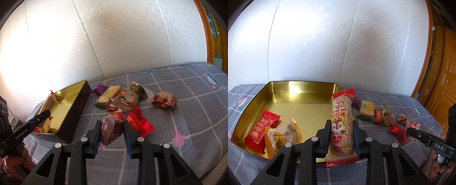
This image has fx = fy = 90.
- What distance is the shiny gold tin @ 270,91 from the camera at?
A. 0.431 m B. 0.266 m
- B
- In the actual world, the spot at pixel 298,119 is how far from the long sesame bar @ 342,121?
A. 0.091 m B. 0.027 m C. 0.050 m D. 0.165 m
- D
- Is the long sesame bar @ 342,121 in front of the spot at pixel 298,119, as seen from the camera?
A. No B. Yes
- B
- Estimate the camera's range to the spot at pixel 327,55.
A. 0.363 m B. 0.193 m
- A
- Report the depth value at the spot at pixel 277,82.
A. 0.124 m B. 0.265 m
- B
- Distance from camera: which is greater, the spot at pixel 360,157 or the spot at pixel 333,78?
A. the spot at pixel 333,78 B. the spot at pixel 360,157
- A
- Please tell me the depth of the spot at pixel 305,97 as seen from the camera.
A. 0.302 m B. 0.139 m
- A
